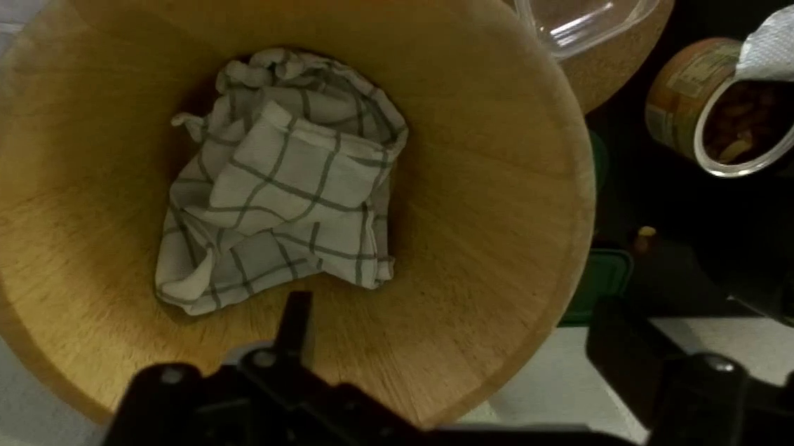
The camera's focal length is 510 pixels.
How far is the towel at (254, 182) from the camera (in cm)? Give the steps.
Physical size ≈ 15.0 cm
Edges: (179, 175), (389, 197)
Size in pixels = √((389 − 179)² + (197 − 175)²) = 211 px
Distance from the camera = focal length × physical size / size in pixels = 510 × 15.0 / 211 = 36.3 cm
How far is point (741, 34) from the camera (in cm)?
37.6
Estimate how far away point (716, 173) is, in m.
0.376
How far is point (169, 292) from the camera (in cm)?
33.2
